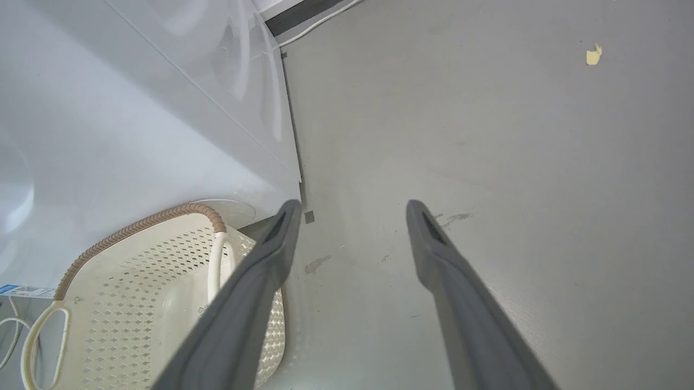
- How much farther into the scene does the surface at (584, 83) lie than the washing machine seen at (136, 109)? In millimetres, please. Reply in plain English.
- By about 161 millimeters.
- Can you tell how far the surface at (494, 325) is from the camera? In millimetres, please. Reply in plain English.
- I'd say 60 millimeters.
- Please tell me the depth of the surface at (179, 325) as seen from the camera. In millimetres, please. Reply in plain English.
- Somewhere near 420 millimeters.
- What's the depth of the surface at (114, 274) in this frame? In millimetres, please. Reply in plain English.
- 391 millimeters or so.
